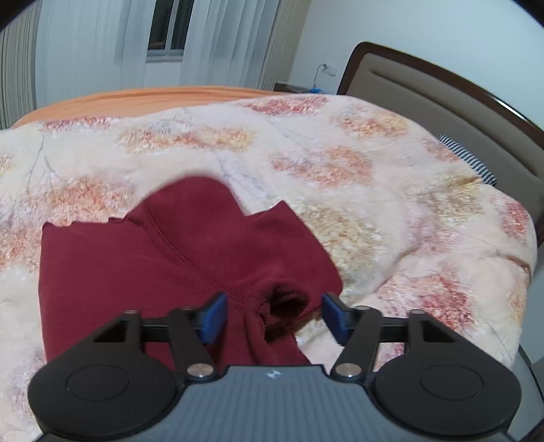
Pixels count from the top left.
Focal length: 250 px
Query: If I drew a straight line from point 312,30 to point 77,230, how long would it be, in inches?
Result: ~110.1 in.
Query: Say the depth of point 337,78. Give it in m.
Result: ~1.893 m.
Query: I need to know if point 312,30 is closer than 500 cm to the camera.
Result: Yes.
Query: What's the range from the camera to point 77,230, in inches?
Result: ~8.1 in.
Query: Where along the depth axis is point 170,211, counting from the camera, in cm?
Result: ~22.1 cm.
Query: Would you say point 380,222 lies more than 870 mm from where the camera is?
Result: No.
